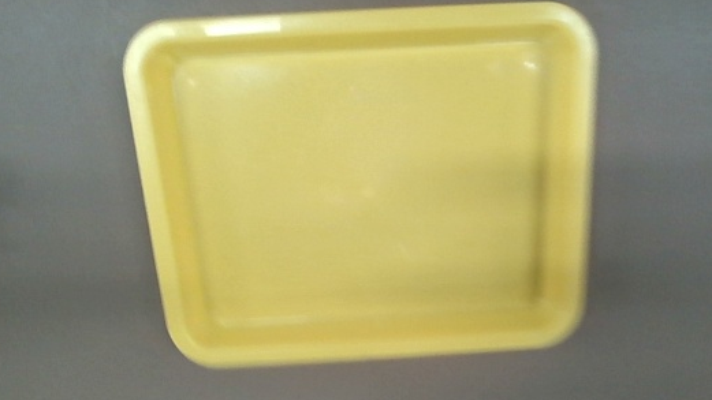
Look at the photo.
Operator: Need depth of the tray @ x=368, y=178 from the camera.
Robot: Approx. 42.3 cm
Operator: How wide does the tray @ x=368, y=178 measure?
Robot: Approx. 33.9 cm
